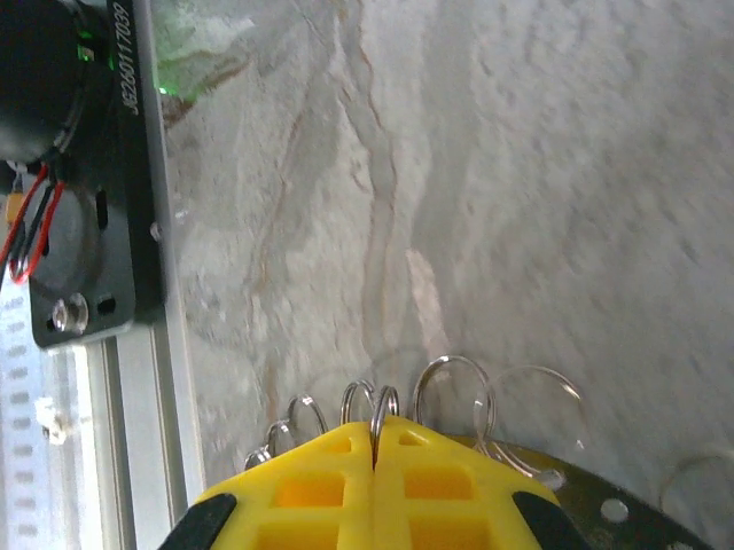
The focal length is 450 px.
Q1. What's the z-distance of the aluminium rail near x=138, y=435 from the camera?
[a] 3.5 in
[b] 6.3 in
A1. [b]

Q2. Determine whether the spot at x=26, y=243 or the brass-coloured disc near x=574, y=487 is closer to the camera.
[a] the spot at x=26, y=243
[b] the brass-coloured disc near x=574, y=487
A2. [b]

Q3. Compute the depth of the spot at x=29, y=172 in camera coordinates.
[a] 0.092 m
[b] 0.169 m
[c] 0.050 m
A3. [b]

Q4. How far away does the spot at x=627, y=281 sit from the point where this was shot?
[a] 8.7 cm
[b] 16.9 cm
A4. [a]

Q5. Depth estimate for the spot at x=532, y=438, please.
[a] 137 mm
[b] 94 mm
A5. [b]

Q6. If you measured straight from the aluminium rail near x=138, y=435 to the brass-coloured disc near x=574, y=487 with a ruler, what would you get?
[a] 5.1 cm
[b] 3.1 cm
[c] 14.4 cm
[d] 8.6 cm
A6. [c]

